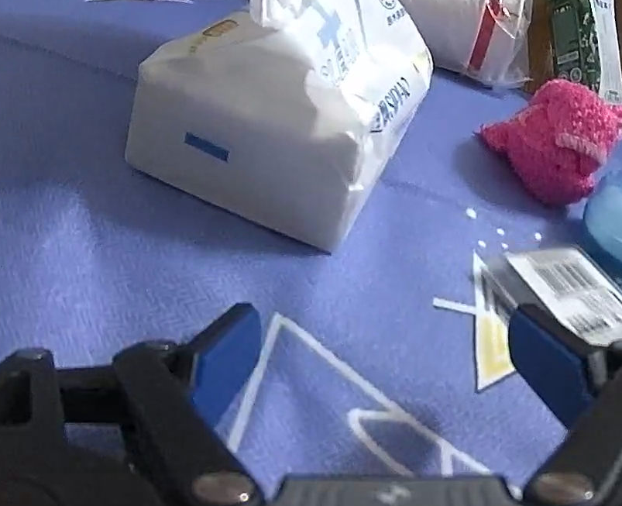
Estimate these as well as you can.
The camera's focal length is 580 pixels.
Estimate the camera's range to point (122, 56). (Unit: cm)
27.7
the depth at point (506, 305)? (Unit: cm)
20.6
Give me the range from the camera to point (166, 473). (Unit: cm)
6.9
Check whether the distance from the camera to point (201, 149) exceeds 10 cm.
yep
Which is closer: point (557, 15), point (104, 272)?
point (104, 272)
